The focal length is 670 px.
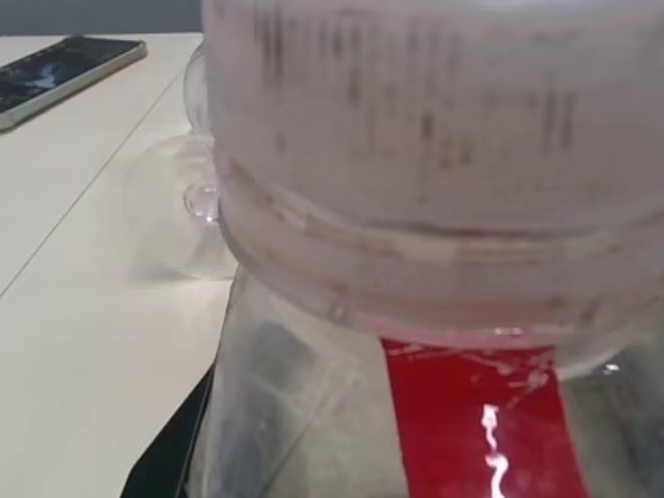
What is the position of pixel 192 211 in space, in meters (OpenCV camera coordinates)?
(-0.069, -0.019, 0.341)

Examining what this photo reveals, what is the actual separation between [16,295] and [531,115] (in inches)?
10.92

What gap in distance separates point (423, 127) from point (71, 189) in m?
0.339

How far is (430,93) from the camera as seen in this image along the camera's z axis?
2.78 inches

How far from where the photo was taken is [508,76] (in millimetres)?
70

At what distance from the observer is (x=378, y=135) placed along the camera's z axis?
73 mm

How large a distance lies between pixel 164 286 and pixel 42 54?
1.154ft

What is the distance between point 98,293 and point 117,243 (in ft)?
0.126

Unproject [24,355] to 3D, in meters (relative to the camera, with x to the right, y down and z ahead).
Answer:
(-0.119, 0.042, 0.263)

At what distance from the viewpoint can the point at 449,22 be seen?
65 mm

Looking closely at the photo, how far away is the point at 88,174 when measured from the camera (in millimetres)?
390

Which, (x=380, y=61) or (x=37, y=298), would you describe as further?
(x=37, y=298)

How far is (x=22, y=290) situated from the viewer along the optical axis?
299 mm

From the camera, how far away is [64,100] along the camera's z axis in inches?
19.46

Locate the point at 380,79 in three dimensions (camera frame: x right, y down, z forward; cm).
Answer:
(0.5, -1.7, 6.8)

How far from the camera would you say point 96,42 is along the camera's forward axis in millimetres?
575

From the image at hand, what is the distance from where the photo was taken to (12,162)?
16.21 inches

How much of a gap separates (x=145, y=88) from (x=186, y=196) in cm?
18.7

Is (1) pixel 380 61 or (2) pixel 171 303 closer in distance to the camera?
(1) pixel 380 61

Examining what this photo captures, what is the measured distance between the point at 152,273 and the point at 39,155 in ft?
0.543
